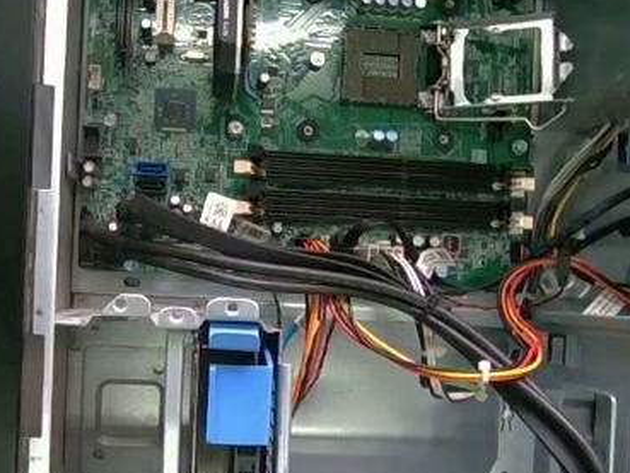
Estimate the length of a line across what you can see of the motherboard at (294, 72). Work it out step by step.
True size ≈ 24.3 cm
Endpoints: (83, 60), (532, 86)
Size in pixels = √((532 - 83)² + (86 - 60)²) = 450 px
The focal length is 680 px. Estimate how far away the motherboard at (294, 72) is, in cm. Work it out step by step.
Distance from the camera = focal length · true size / size in pixels = 680 · 24.3 / 450 = 36.7 cm
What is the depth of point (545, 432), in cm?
28.2
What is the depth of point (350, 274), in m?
0.305
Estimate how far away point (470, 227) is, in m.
0.367
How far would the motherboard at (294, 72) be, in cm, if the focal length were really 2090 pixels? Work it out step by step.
Distance from the camera = focal length · true size / size in pixels = 2090 · 24.3 / 450 = 112.9 cm
